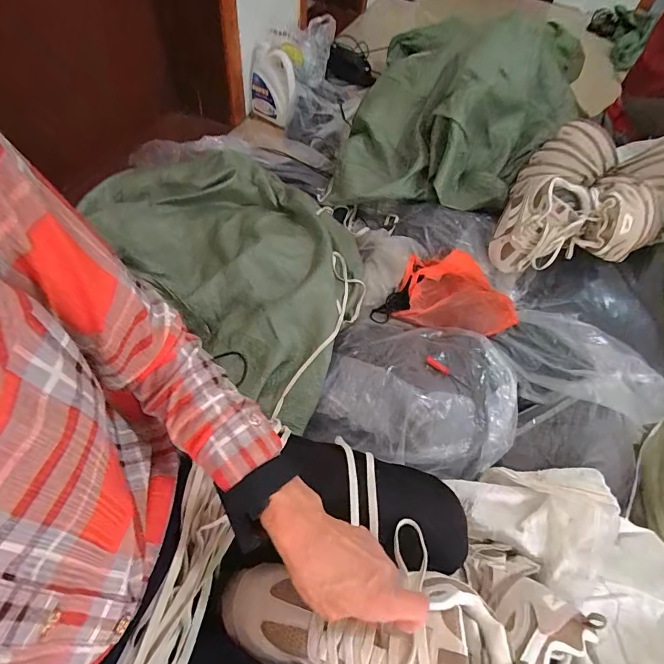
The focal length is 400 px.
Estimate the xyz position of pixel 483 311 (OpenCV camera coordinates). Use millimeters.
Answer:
(338, -47, 888)

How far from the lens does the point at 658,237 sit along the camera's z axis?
929 millimetres

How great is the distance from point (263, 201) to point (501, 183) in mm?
615

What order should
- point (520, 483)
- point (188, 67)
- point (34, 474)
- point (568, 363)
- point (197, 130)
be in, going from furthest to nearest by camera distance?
point (197, 130), point (188, 67), point (568, 363), point (520, 483), point (34, 474)

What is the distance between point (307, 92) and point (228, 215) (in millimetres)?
767

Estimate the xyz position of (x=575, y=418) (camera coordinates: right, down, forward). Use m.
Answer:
(0.460, 0.163, 0.753)

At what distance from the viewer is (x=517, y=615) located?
0.411 meters

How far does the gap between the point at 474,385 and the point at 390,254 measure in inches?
14.25

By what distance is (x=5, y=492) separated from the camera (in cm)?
17.3

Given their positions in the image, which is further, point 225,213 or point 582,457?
point 225,213

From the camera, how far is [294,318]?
75.8cm

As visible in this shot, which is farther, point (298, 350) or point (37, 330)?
point (298, 350)

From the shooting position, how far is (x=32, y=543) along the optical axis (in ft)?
0.615

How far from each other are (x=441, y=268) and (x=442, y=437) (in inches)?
16.01

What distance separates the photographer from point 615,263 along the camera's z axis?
909mm

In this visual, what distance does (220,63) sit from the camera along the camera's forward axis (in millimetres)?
1369

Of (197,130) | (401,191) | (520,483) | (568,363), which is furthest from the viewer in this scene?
(197,130)

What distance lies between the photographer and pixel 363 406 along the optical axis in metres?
0.709

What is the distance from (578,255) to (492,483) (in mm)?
564

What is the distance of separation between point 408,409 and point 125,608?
513 millimetres

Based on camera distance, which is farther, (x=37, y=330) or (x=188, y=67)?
(x=188, y=67)

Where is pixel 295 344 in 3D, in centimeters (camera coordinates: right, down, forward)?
(-6.7, 2.3, 74.5)

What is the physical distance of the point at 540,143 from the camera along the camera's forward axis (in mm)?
1071
